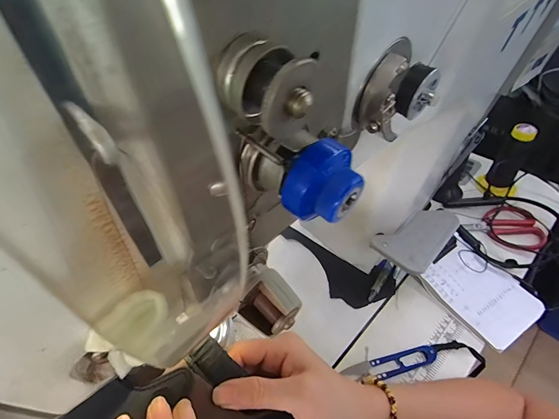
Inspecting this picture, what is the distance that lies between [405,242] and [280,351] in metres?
0.234

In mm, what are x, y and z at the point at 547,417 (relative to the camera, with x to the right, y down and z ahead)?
(248, 192, 300)

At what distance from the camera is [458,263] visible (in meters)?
0.470

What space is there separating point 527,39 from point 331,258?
334 millimetres

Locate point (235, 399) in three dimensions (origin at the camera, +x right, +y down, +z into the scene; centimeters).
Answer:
(-2.9, 12.5, 21.4)

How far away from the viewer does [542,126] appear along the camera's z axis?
693 mm

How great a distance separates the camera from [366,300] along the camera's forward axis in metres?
0.449

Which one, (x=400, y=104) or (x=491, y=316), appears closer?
(x=400, y=104)

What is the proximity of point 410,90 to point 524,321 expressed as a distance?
0.439m

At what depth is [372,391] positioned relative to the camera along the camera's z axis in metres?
0.261

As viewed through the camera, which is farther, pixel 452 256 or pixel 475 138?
pixel 452 256

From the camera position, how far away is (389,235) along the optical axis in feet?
1.346

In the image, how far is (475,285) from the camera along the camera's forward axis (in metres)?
0.454

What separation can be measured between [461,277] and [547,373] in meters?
1.370

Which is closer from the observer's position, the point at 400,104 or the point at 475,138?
the point at 400,104

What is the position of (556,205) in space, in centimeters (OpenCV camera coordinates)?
(50.1, -0.8, 58.8)

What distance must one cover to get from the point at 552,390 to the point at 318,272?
4.935 ft

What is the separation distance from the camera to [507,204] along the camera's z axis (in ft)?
1.832

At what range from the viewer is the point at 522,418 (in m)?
0.307

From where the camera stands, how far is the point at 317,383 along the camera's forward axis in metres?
0.223

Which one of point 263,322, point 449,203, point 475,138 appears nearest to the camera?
point 263,322

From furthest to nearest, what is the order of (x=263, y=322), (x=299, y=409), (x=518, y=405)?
(x=518, y=405) > (x=299, y=409) > (x=263, y=322)

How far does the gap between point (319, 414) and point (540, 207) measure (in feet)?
1.713
